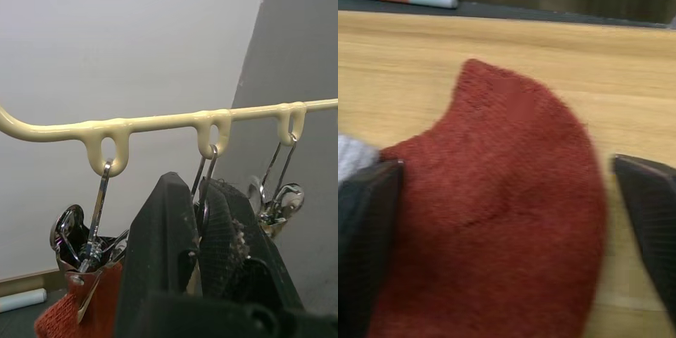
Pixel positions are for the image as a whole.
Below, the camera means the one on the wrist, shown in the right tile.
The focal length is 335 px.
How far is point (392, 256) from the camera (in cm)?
9.5
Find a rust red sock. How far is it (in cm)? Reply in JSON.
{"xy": [497, 194], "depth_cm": 10.2}
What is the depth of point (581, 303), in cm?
9.1
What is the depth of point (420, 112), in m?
0.138
